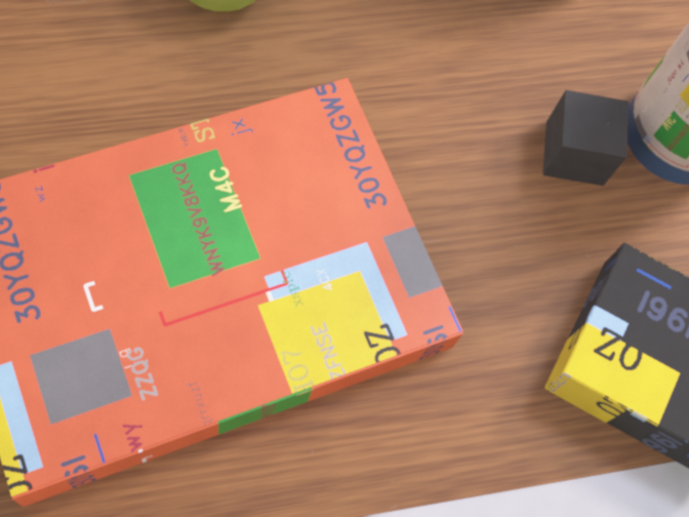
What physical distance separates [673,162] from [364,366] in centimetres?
20.3

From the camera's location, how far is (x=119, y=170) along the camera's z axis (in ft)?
1.568

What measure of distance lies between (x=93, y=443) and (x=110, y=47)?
0.218m

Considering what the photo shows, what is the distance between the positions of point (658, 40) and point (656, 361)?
8.10 inches

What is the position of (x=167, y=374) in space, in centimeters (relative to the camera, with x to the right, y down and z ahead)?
(-7.9, 5.2, 44.4)

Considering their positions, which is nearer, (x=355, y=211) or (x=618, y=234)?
(x=355, y=211)

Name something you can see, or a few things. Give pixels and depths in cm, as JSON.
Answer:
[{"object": "block", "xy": [585, 137], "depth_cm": 50.5}, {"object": "box", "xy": [666, 361], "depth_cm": 46.9}, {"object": "book", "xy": [186, 286], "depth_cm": 46.0}]

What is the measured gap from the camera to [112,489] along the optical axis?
17.62 inches

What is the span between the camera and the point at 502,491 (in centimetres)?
46.7

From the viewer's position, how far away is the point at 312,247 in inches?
18.69

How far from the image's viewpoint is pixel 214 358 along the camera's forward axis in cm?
44.9

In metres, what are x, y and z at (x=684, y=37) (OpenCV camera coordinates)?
(0.163, -0.106, 0.480)

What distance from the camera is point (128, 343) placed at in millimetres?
447

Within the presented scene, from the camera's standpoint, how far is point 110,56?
1.735 ft

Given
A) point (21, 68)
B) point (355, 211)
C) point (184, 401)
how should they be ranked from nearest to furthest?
point (184, 401) < point (355, 211) < point (21, 68)

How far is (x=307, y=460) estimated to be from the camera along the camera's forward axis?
0.462 m

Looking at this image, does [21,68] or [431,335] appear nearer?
[431,335]

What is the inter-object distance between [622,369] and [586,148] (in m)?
0.114
